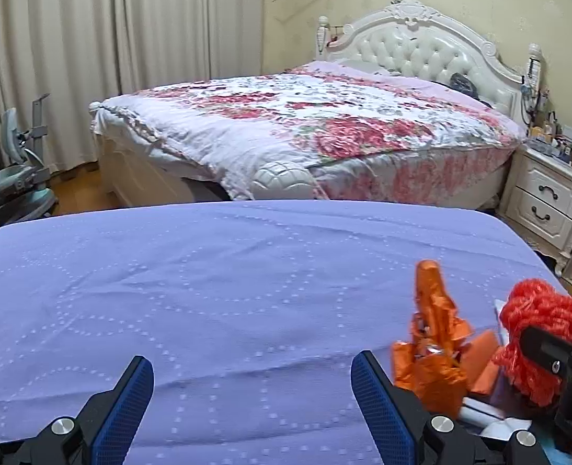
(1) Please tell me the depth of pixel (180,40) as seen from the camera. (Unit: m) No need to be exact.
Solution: 2.3 metres
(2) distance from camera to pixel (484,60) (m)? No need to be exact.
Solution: 1.6 metres
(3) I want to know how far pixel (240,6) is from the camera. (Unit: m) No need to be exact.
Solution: 2.5 metres
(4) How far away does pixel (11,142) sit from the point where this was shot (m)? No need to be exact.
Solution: 1.3 metres
